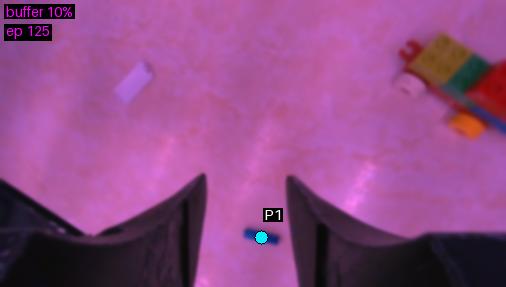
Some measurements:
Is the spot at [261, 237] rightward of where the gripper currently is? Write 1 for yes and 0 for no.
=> 1
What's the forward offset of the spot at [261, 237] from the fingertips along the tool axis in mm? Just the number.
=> 35
